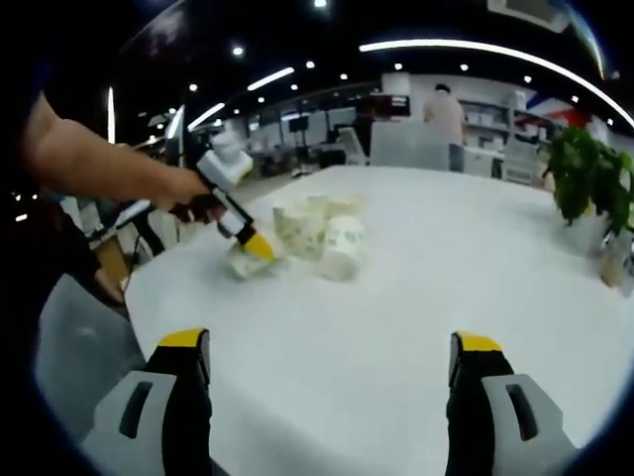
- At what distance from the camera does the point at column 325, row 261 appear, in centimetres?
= 29.6
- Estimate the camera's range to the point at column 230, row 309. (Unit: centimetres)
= 26.8
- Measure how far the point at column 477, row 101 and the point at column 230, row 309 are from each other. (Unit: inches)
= 212.9
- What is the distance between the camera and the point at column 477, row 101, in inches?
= 115.6
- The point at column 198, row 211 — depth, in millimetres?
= 271
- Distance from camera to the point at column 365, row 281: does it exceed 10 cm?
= yep
